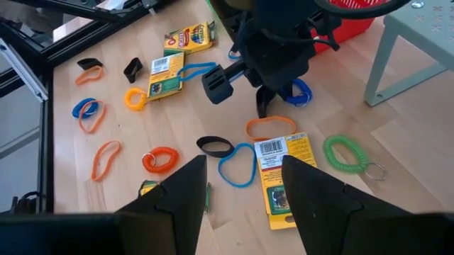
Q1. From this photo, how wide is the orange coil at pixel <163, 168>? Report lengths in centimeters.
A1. 4.2 cm.

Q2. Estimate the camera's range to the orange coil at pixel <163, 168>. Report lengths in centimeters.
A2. 34.6 cm.

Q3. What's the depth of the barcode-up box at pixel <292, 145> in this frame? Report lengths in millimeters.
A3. 302 mm.

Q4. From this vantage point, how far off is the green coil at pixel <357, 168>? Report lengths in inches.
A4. 10.8 in.

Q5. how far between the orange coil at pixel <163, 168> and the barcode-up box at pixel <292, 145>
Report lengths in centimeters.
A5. 19.0 cm.

